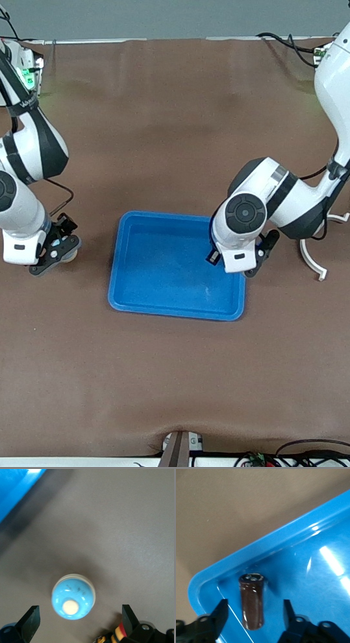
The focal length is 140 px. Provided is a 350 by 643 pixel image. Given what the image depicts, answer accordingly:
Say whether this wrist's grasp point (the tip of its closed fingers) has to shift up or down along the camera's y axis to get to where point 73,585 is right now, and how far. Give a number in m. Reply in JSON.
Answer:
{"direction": "up", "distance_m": 0.021}

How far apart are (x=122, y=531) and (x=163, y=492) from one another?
7.8 cm

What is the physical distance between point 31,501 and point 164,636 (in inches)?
8.52

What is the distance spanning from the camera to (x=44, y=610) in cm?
22.5

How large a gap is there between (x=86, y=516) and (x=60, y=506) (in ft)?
0.131

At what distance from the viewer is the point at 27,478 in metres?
0.166

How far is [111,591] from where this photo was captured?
21.6cm

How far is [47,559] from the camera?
0.696 ft

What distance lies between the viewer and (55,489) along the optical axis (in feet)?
0.644

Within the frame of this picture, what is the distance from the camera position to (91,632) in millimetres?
228

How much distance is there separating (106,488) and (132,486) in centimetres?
3.6

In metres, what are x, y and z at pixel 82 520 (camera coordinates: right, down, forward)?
(-0.007, -0.051, 0.202)

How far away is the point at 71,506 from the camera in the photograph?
0.199m

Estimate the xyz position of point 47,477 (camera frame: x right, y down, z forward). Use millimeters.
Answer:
(-54, -108, 194)

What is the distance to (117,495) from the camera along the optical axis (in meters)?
0.195

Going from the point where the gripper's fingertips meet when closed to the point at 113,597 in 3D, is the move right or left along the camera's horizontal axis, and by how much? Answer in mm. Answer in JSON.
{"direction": "right", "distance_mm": 49}

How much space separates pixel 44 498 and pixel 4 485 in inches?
2.24

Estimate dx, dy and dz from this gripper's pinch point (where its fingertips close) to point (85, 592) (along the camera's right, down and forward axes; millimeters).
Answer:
(5, -12, 23)

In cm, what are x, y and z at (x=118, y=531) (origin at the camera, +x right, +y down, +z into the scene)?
(4.6, -3.5, 20.2)

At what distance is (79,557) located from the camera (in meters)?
0.210

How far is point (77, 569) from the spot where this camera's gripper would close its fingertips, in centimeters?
6.4

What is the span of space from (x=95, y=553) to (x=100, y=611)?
0.302 feet

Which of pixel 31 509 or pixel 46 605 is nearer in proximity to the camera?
pixel 31 509

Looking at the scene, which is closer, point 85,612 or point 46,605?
point 85,612
